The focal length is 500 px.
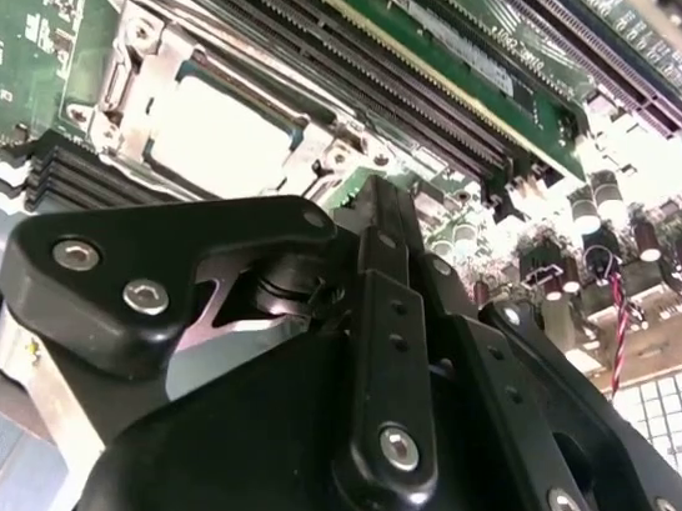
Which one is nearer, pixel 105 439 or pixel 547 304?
pixel 105 439

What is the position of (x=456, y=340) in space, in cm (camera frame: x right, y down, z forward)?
(2.2, 1.6, 9.4)

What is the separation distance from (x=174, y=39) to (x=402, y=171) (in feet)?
0.269

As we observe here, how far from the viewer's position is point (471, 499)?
7.1 cm

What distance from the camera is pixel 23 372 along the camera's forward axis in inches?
3.08

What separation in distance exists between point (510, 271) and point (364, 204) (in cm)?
9.0

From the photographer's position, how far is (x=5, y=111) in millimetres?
182

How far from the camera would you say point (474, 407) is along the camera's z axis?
8.2 centimetres

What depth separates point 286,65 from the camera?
0.144 meters

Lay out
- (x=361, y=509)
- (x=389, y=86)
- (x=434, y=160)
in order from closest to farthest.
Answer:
(x=361, y=509) → (x=389, y=86) → (x=434, y=160)

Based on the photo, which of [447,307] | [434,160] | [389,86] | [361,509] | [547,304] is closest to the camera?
[361,509]

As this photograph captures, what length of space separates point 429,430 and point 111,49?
0.486 feet

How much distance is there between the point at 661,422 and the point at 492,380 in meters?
0.118

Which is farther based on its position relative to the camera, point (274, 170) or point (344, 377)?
point (274, 170)

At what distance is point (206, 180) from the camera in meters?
0.179

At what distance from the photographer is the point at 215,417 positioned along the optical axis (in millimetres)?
65

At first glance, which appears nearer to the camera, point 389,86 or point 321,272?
point 321,272

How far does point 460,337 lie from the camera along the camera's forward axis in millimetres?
93

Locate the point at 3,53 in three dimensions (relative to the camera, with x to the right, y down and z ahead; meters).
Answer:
(-0.112, -0.067, 0.162)

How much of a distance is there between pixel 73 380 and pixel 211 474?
2.7 centimetres

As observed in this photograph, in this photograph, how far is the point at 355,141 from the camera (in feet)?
0.527

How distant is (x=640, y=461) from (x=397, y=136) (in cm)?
10.9

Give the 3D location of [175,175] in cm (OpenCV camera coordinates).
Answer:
(-6.1, -3.0, 18.3)
